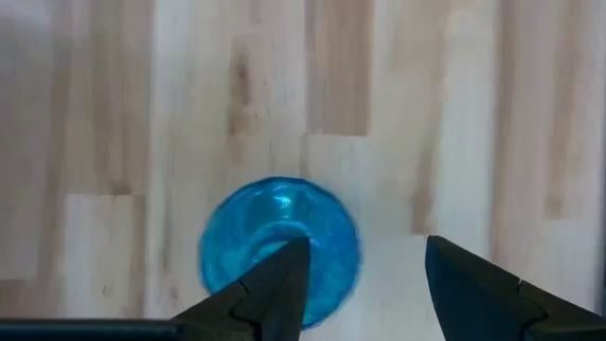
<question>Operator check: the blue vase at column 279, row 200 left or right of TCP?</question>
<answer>left</answer>
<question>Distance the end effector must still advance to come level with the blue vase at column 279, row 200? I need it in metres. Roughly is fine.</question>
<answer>0.10 m</answer>
